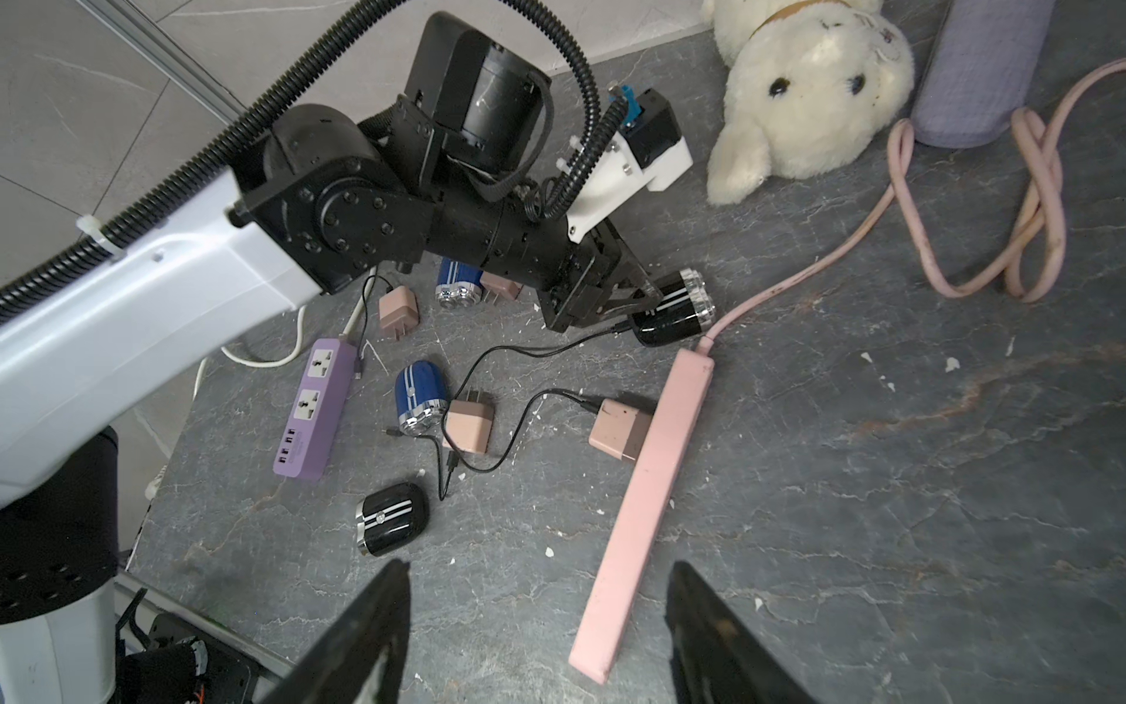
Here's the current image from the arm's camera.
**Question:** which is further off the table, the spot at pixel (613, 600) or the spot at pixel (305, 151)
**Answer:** The spot at pixel (305, 151)

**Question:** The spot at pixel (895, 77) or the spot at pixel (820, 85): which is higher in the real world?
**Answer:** The spot at pixel (820, 85)

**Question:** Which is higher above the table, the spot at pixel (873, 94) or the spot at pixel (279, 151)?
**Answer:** The spot at pixel (279, 151)

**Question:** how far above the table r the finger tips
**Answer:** 25 centimeters

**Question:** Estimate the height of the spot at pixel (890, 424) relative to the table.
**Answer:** 0 centimeters

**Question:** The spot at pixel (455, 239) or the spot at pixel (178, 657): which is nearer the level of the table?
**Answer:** The spot at pixel (178, 657)

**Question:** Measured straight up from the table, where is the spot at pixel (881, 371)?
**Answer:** 0 centimeters

